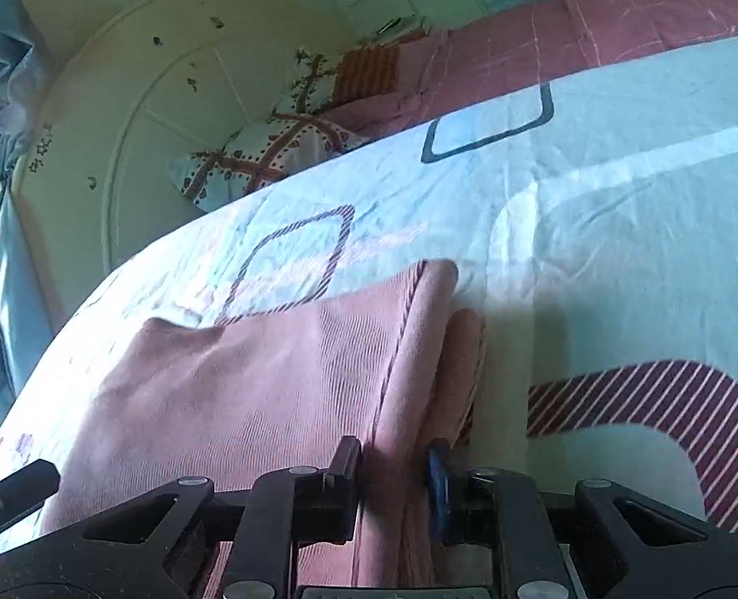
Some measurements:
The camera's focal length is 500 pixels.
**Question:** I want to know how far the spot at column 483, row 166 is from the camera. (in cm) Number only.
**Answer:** 31.6

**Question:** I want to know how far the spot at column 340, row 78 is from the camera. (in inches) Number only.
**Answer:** 57.0

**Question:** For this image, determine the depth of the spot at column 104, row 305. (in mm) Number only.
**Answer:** 555

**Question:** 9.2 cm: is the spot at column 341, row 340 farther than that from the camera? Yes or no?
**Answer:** Yes.

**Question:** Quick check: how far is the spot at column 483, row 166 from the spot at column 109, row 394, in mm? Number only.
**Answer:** 270

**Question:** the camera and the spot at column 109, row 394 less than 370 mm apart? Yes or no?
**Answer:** Yes.

